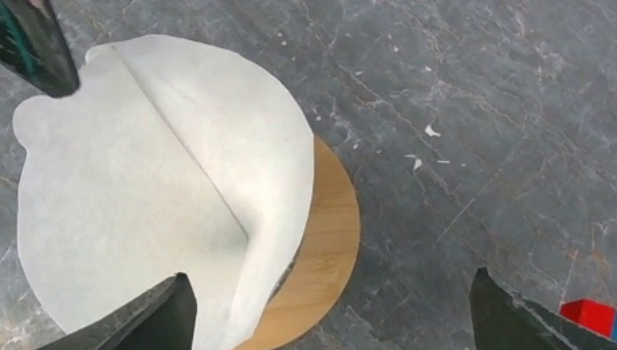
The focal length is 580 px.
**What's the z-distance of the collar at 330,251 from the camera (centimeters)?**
Approximately 26.6 centimeters

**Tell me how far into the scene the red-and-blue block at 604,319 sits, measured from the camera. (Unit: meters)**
Approximately 0.316 meters

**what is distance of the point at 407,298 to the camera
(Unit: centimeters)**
Approximately 35.2 centimeters

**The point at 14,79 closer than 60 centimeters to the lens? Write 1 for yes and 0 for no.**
1

